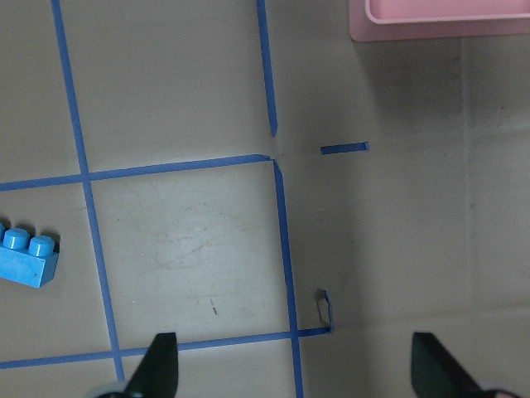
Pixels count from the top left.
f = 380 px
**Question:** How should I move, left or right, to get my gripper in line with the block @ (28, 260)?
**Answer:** The block @ (28, 260)? left.

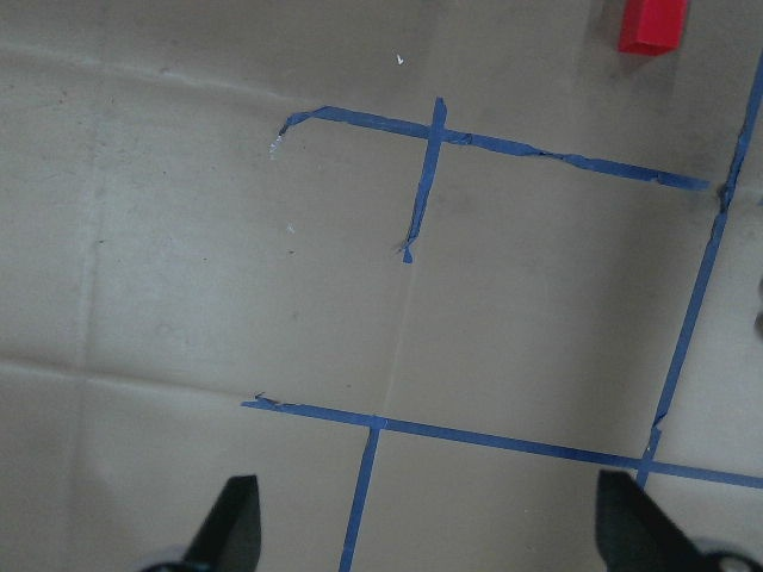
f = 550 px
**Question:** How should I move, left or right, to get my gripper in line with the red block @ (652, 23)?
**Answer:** The red block @ (652, 23)? right.

